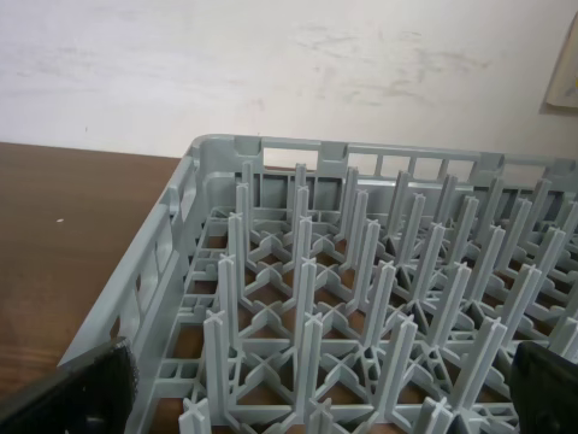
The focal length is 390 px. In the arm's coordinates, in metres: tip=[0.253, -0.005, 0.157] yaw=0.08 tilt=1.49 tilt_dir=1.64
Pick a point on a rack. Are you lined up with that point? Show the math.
Rack: pixel (423, 289)
Going straight down, the gripper lands: below the picture
Error right in the picture ≈ 0.104 m
Error up in the picture ≈ 0.210 m
Picture right, in the arm's axes = (cos(yaw), sin(yaw)) = (cos(0.08), sin(0.08)) = (0.997, 0.080)
Picture up, in the arm's axes = (-sin(yaw), cos(yaw)) = (-0.080, 0.997)
Move = error right * picture right + error up * picture up = 0.104 * (0.997, 0.080) + 0.210 * (-0.080, 0.997) = (0.087, 0.218) m
Target = tip + move = (0.253, -0.005) + (0.087, 0.218) = (0.340, 0.213) m
Distance to move = sqrt(0.087^2 + 0.218^2) = 0.235 m
Lined up (within 0.02 m)? 0.235 >= 0.02, so no
